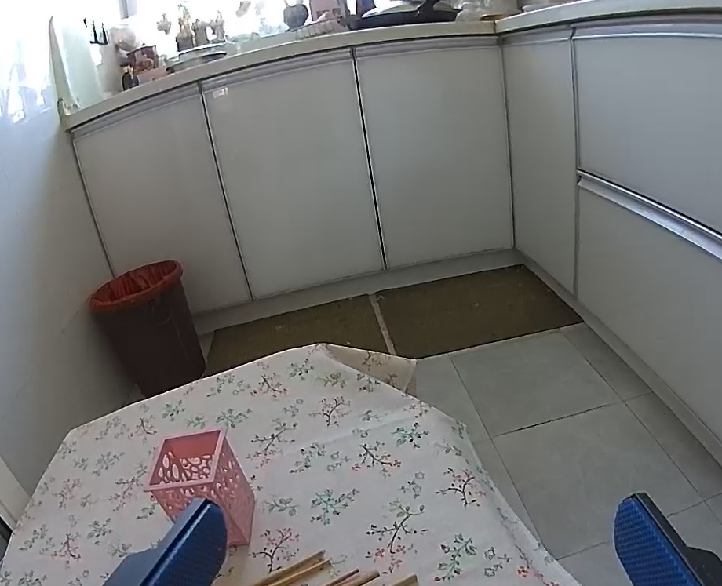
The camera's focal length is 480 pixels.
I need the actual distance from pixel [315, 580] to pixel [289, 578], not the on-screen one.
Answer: 2.4cm.
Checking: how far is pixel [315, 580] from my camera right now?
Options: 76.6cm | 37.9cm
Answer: 37.9cm
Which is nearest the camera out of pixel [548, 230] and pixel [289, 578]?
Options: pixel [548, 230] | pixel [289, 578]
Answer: pixel [289, 578]
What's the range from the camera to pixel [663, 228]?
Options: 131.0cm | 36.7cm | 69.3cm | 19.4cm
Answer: 69.3cm
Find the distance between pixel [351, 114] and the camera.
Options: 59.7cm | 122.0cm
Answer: 122.0cm
